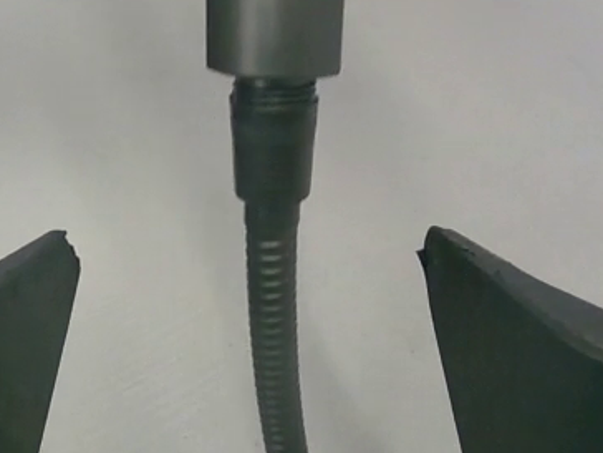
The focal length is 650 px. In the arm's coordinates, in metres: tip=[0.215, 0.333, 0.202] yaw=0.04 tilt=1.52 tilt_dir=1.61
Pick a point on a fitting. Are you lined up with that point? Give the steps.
Fitting: at (272, 136)
Spot straight below the gripper: (265, 448)
Gap right in the picture ≈ 0.006 m
Gap up in the picture ≈ 0.014 m
Picture right, in the arm's axes = (cos(yaw), sin(yaw)) = (cos(0.04), sin(0.04)) = (0.999, 0.040)
Picture up, in the arm's axes = (-sin(yaw), cos(yaw)) = (-0.040, 0.999)
Move = gap right × picture right + gap up × picture up = 0.006 × (0.999, 0.040) + 0.014 × (-0.040, 0.999) = (0.005, 0.014) m
New position = tip + move = (0.215, 0.333) + (0.005, 0.014) = (0.220, 0.347) m
Length of the move = √(0.005² + 0.014²) = 0.015 m
Lined up (within 0.02 m)? 0.015 < 0.02, so yes
